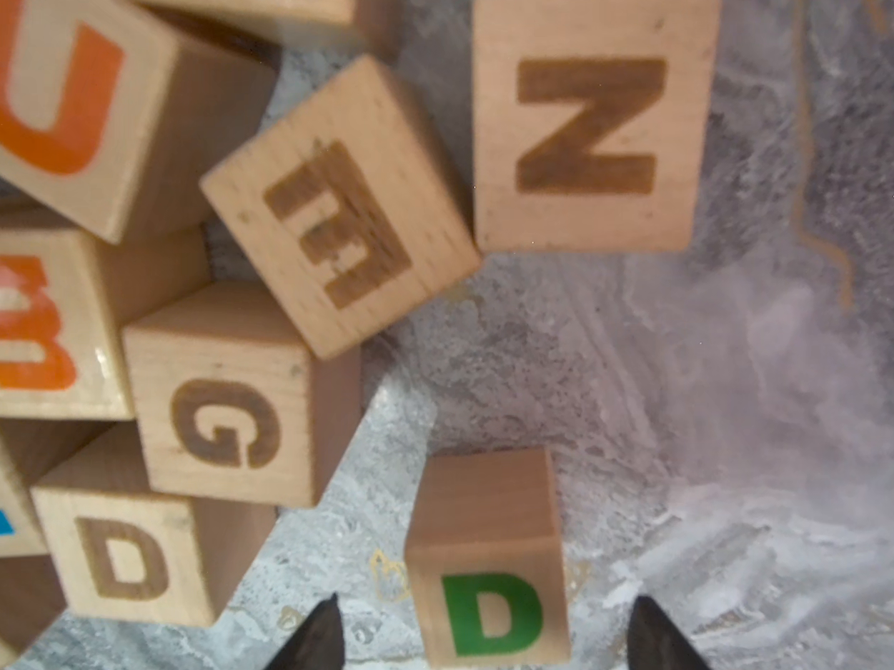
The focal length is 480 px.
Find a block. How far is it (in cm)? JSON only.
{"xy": [594, 59], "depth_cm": 6.1}
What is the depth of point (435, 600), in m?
0.092
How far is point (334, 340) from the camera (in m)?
0.075
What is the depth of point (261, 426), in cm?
8.1
